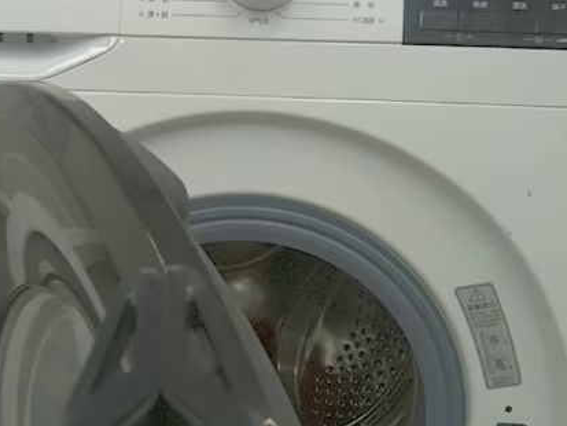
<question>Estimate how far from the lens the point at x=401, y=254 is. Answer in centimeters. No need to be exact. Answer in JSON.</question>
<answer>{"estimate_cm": 50}</answer>
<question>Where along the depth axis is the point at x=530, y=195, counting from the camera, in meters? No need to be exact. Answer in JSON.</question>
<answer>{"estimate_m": 0.48}</answer>
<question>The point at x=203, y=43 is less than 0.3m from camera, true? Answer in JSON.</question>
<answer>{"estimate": false}</answer>
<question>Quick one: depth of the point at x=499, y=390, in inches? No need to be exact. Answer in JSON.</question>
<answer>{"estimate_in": 21}</answer>
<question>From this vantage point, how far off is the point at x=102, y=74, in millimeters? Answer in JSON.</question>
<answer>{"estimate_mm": 447}</answer>
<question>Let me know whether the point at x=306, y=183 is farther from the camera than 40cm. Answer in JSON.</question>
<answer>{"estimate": true}</answer>
